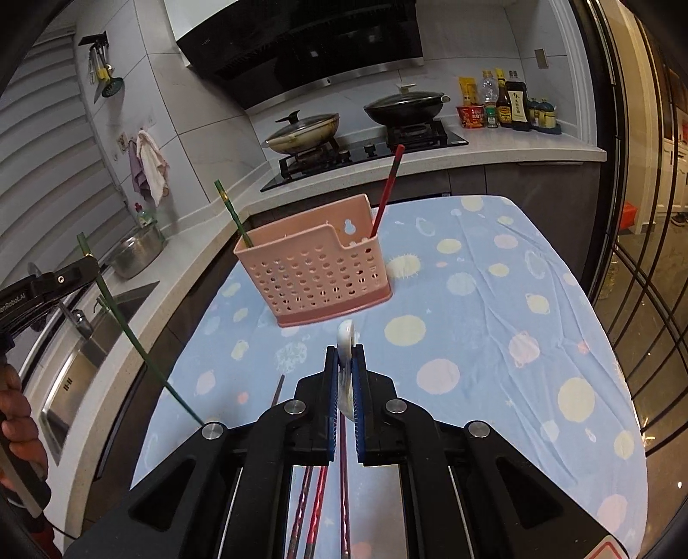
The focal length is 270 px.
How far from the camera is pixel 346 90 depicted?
1017mm

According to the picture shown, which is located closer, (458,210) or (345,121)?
(458,210)

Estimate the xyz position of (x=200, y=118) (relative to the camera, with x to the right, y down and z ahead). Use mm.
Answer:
(-585, -687, 788)

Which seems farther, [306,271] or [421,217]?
[421,217]

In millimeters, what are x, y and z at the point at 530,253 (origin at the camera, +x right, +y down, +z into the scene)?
(312, -61, 369)

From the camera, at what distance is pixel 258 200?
2.800ft

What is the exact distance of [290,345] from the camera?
378mm

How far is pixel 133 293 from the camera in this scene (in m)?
0.64

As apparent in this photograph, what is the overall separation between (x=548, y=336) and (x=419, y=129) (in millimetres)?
905

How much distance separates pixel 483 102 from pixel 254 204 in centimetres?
113.2

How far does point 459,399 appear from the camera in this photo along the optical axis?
0.25 meters

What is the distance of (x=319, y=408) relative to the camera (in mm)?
74

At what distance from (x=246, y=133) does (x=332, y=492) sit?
4.697 ft

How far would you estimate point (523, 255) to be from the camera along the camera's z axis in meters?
0.37

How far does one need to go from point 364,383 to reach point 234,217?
345 millimetres

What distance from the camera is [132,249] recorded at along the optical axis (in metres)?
0.72

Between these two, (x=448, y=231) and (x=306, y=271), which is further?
(x=448, y=231)
